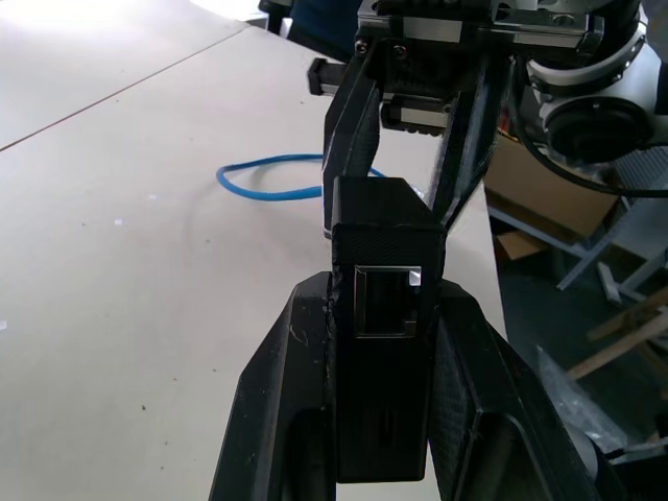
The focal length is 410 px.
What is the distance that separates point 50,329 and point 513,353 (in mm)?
227

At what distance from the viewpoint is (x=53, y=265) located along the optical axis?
0.237m

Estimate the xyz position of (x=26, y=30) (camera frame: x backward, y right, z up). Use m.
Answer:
(-0.429, -0.325, 0.235)

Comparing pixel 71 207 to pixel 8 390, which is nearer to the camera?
pixel 8 390

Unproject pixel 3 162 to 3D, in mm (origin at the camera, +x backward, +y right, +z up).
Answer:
(-284, -231, 63)

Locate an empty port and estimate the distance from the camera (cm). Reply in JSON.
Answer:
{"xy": [388, 303], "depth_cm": 7.5}

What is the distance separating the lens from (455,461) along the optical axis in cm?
6.4

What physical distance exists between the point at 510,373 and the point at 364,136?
8.9cm

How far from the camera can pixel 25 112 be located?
333 millimetres

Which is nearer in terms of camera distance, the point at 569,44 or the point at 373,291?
the point at 373,291

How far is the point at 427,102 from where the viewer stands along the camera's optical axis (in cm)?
15.2

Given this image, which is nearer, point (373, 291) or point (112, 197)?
point (373, 291)

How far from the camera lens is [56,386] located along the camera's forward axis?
19.1 centimetres

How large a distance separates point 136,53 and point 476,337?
0.529 meters

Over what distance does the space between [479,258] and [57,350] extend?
323 millimetres

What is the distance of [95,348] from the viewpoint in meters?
0.210

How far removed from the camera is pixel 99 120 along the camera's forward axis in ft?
1.156

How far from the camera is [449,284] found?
8.8 centimetres

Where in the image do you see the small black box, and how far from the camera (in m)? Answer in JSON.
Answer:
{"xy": [382, 224], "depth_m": 0.074}
